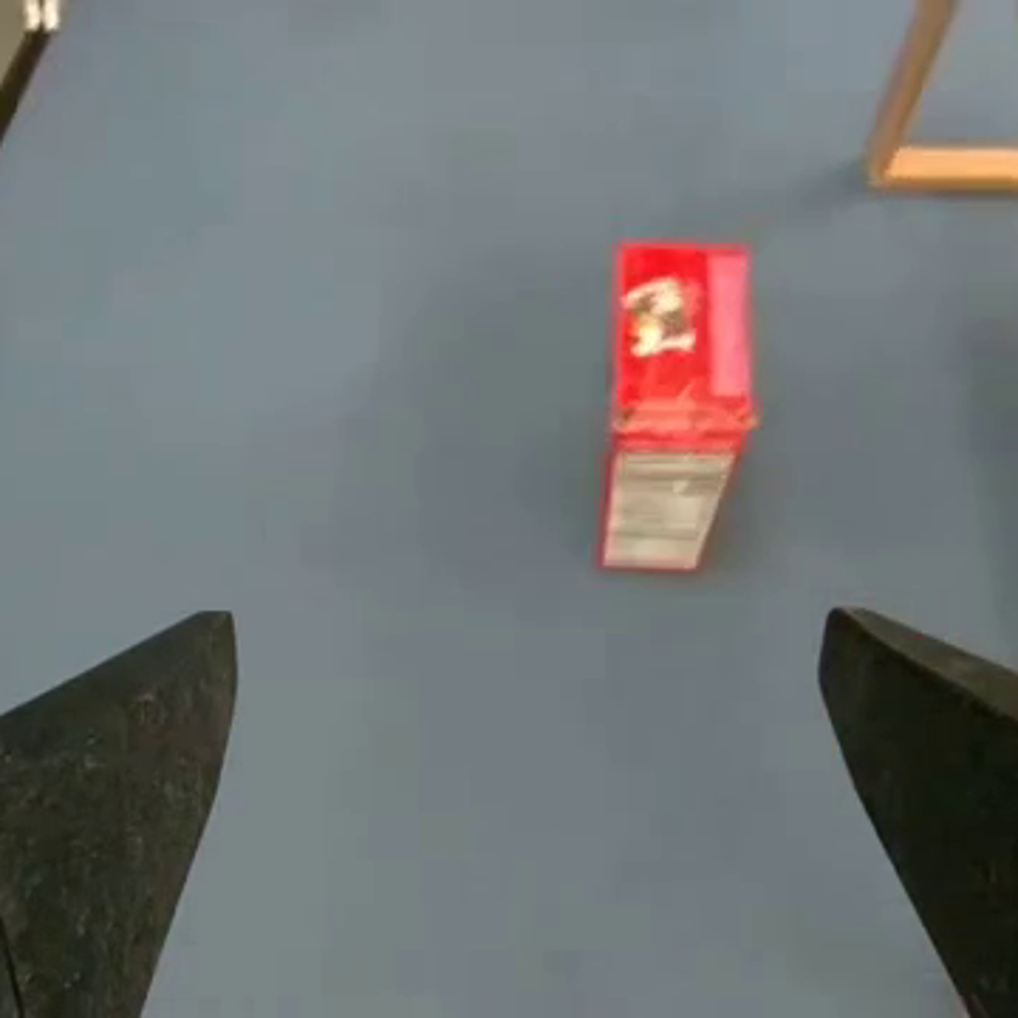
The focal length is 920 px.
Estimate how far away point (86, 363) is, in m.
0.450
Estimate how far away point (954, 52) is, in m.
0.497
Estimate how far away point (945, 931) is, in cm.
8.5
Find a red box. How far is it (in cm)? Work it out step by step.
Pixel: (685, 411)
Opposite edges: (611, 403), (755, 411)
Span in pixels = √((755 - 611)² + (411 - 403)²) = 144 px
Real span ≈ 4.3 cm
Distance = focal length × real span / span in pixels = 920 × 4.3 / 144 = 27.5 cm
